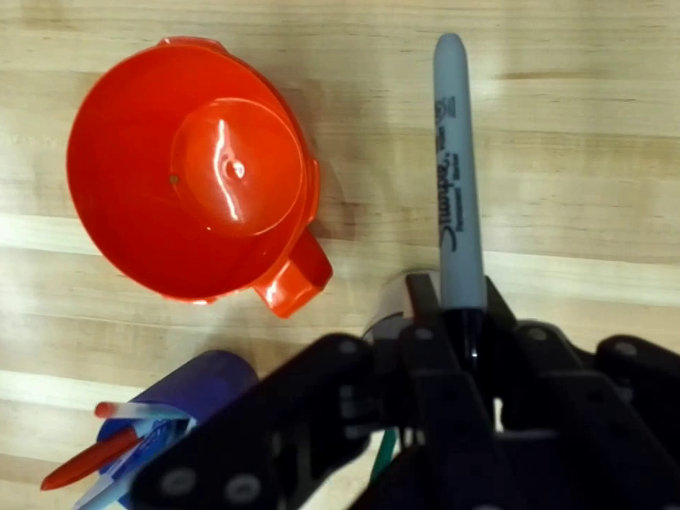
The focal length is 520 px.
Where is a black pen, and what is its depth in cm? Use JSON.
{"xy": [460, 171], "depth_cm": 16.7}
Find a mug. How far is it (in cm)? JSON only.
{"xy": [122, 177], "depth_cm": 32.2}
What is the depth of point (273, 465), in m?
0.09
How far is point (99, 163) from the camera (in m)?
0.30
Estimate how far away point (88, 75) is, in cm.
35.9
